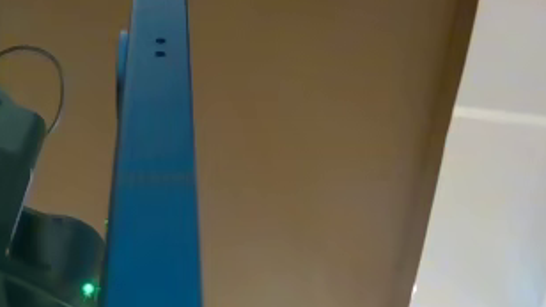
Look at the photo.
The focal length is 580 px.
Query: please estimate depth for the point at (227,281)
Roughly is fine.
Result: 41 inches.
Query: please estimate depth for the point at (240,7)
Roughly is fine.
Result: 38 inches.
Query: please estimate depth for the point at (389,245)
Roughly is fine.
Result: 42 inches.
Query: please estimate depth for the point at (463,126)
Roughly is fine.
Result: 110 inches.
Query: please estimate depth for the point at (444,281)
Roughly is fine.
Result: 116 inches.
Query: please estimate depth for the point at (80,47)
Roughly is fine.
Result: 37 inches.
